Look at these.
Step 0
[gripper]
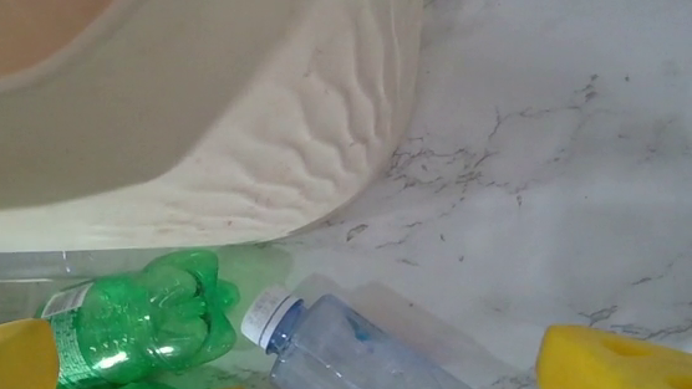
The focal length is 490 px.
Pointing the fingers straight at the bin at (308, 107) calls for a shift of 0.2 centimeters to the right and 3.1 centimeters up.
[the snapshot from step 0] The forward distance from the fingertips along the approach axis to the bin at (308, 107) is 5.2 centimeters.
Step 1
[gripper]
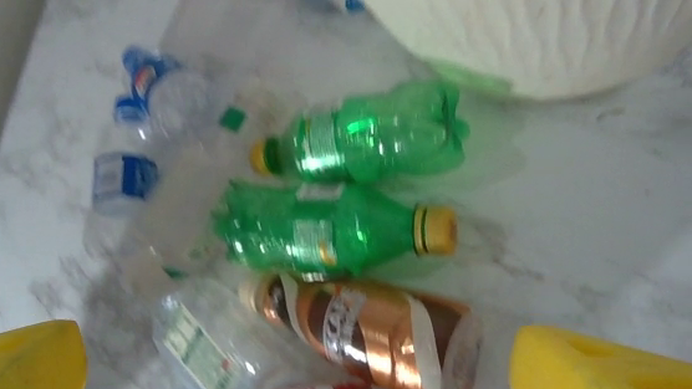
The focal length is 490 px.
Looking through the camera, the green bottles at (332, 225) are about 29.9 centimeters away.
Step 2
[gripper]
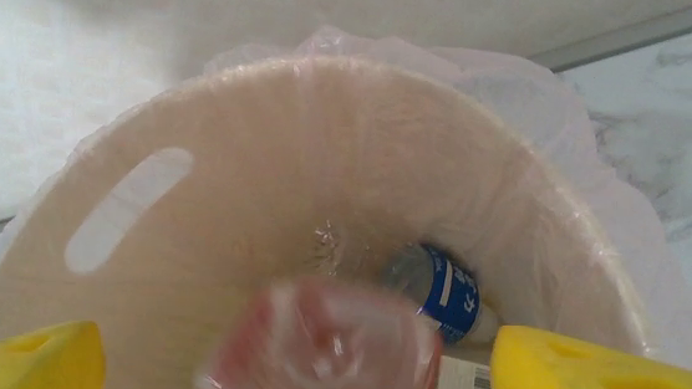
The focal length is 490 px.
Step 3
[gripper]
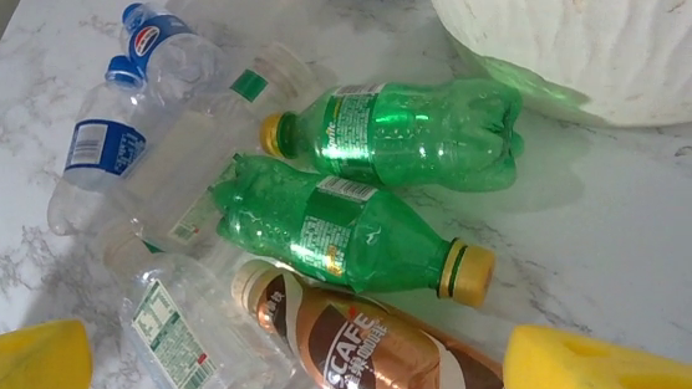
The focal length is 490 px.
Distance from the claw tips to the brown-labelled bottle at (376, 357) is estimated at 14.7 centimeters.
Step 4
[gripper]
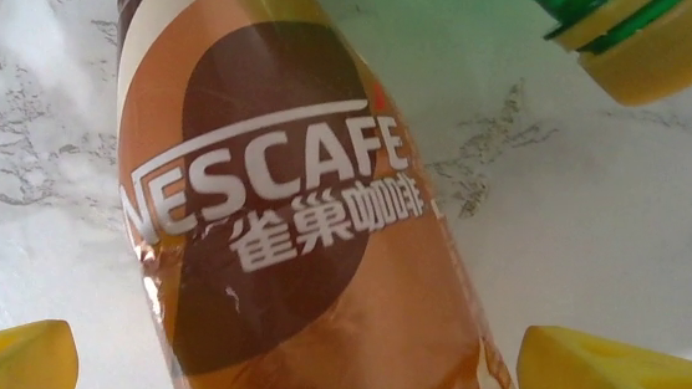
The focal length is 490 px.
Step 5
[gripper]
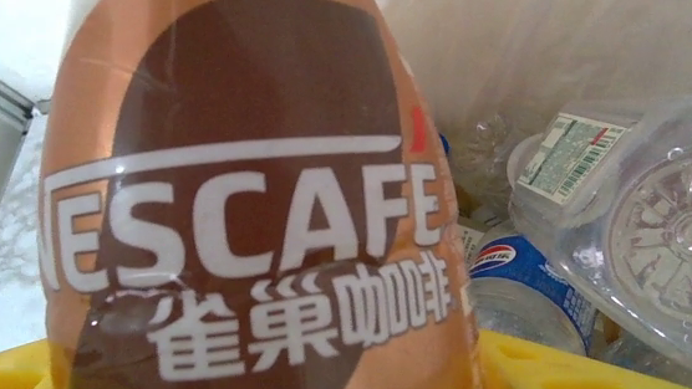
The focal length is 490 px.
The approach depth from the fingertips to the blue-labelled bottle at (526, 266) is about 9.2 centimeters.
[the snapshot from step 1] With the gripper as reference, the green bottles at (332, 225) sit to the right.
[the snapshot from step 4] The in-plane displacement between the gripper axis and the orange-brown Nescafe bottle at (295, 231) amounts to 0.0 centimeters to the left and 3.4 centimeters up.
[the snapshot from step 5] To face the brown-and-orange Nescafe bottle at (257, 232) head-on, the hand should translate 0.4 centimeters to the left and 4.2 centimeters up.
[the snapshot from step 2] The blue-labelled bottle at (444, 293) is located 24.3 centimeters from the end effector's fingertips.
